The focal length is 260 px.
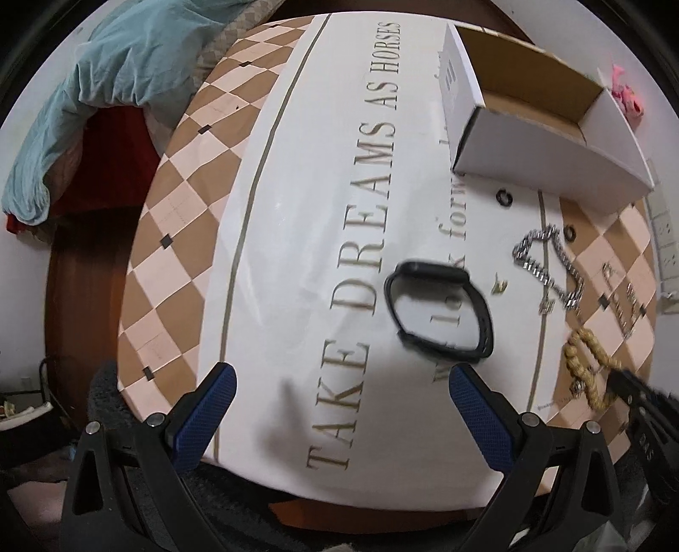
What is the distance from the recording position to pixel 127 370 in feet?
0.597

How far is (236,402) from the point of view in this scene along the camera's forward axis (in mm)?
164

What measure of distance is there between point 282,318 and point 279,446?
9.3 centimetres

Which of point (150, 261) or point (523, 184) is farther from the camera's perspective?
point (150, 261)

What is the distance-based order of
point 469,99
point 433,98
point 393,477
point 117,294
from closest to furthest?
point 469,99
point 393,477
point 433,98
point 117,294

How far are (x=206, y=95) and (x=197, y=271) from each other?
0.226m

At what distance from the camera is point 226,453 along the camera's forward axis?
16.0 cm

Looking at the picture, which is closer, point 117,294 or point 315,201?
point 315,201

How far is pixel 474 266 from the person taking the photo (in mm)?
156

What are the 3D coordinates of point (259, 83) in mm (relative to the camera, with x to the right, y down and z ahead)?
(-87, -219, 205)

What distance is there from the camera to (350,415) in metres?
0.154

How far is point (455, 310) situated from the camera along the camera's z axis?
154mm

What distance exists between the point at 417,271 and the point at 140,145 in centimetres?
48.1

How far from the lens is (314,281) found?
16.8cm

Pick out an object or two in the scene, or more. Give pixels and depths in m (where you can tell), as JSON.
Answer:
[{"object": "black wristband", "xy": [440, 313], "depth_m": 0.155}, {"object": "table", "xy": [177, 203], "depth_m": 0.194}, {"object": "teal quilt", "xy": [106, 77]}]

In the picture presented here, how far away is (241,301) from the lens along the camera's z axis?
173 mm

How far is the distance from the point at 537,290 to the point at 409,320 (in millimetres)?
100

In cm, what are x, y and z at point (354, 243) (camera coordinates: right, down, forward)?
(0.9, -2.9, 16.8)
